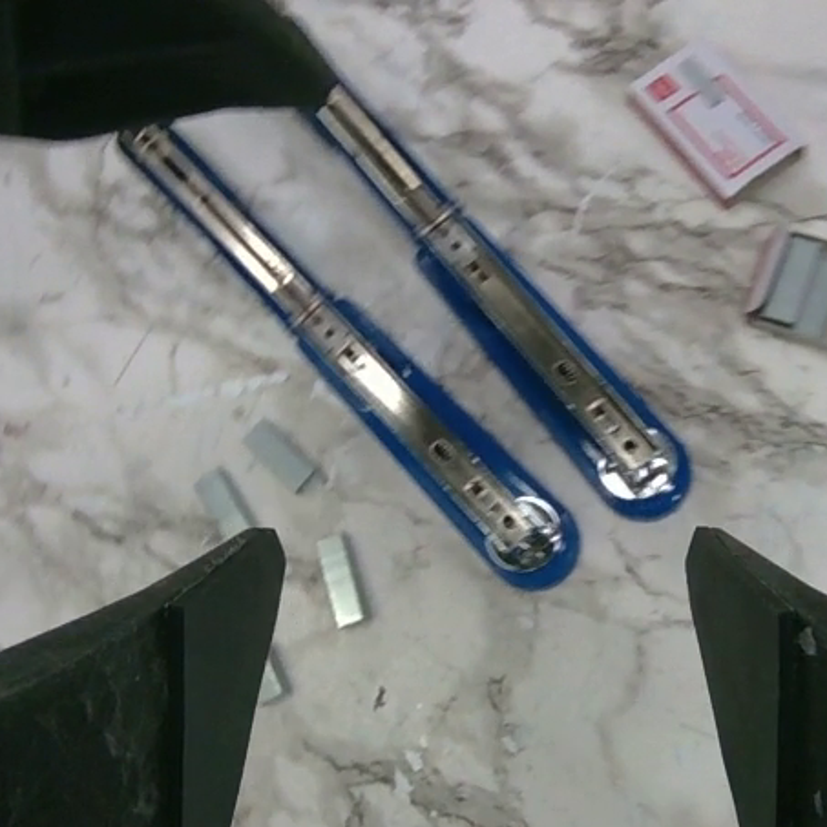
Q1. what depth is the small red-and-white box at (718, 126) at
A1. 323 mm.

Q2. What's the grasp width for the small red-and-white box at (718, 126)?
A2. 39 mm.

